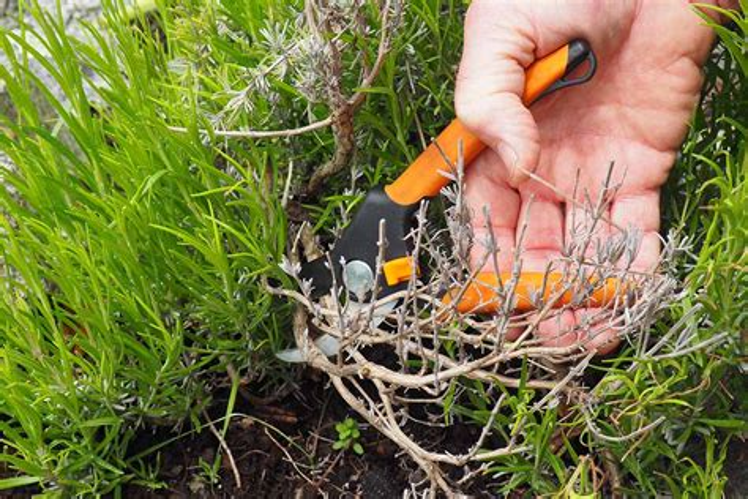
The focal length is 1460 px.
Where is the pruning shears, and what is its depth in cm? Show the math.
Location: (428, 185)
Endpoints: (283, 359), (595, 65)
Span in pixels = √((595 − 283)² + (359 − 65)²) = 429 px
True span ≈ 19.0 cm
Depth = focal length × true span ÷ span in pixels = 1460 × 19.0 ÷ 429 = 64.7 cm
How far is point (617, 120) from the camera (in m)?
0.696
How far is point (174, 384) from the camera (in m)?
0.667
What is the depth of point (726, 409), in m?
0.600
